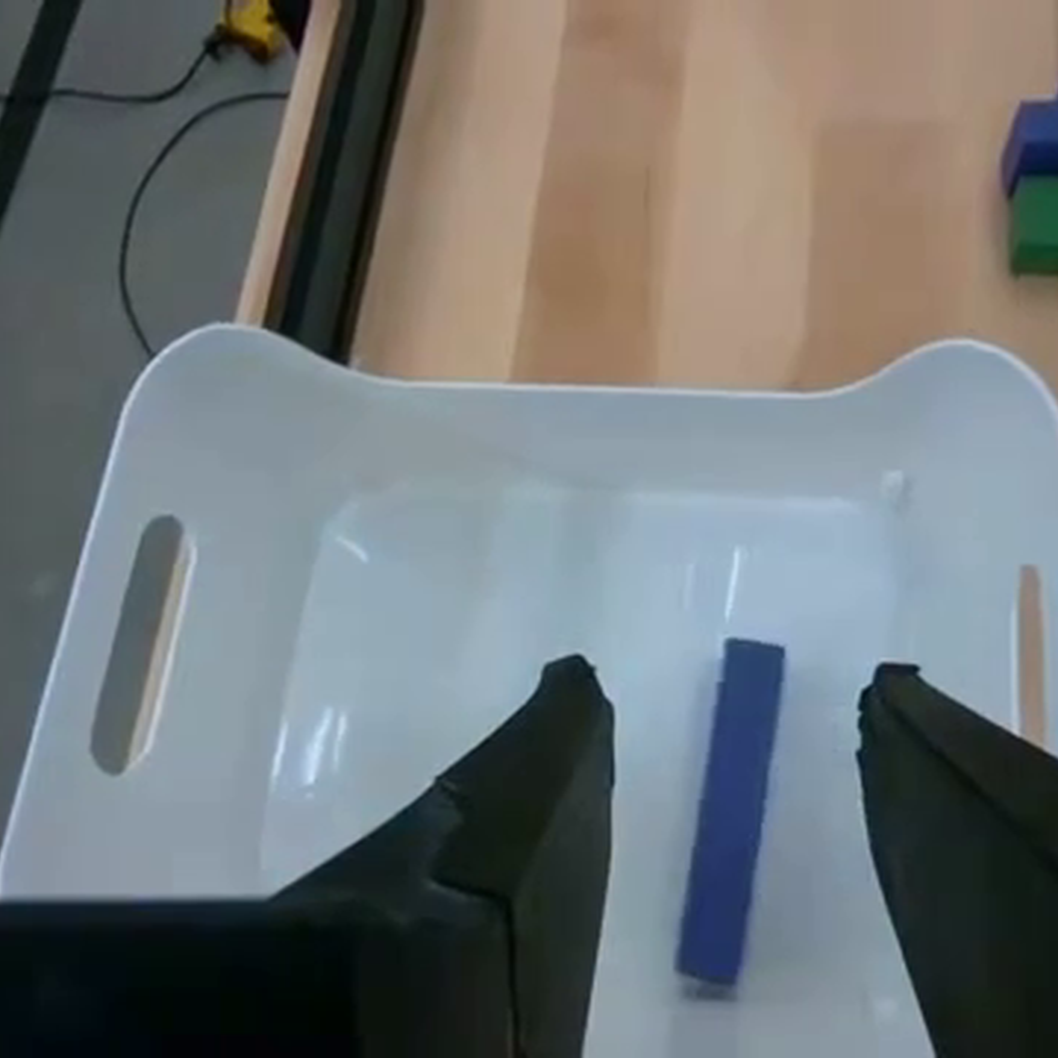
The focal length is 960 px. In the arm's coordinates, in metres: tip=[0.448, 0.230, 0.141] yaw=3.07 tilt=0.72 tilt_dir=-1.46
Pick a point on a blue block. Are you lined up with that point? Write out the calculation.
Blue block: pixel (718, 894)
Spot straight below the gripper: (783, 806)
Offset right in the picture ~ -0.015 m
Offset up in the picture ~ -0.020 m
Picture right, in the arm's axes = (cos(yaw), sin(yaw)) = (cos(3.07), sin(3.07)) = (-0.997, 0.072)
Picture up, in the arm's axes = (-sin(yaw), cos(yaw)) = (-0.072, -0.997)
Move = offset right * picture right + offset up * picture up = -0.015 * (-0.997, 0.072) + (-0.020) * (-0.072, -0.997) = (0.016, 0.019) m
New position = tip + move = (0.448, 0.230) + (0.016, 0.019) = (0.464, 0.249) m
Distance to move = sqrt(0.016**2 + 0.019**2) = 0.025 m
Lined up (within 0.02 m)? 0.025 >= 0.02, so no
